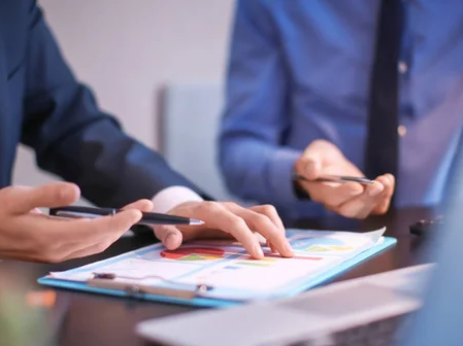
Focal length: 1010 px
In this picture, how far from the camera is the printed chart document at (233,265)?
[A] 59.9 inches
[B] 36.0 inches
Answer: B
Compute the depth of the black pen at (109,212) in camera coordinates.
[A] 18.5 inches
[B] 37.8 inches
Answer: B
how far away is the clipboard at (202,289) from the camera in this shot
[A] 98.5 inches
[B] 31.6 inches
[C] 55.8 inches
[D] 173.8 inches
Answer: B
Is the metal clipboard clip at (146,287) more than 21 inches from where the picture was taken?
[A] Yes
[B] No
Answer: A
Compute the depth of the surface at (105,161) in camera coordinates.
[A] 541.1 inches
[B] 52.7 inches
[C] 114.5 inches
[D] 248.9 inches
Answer: B
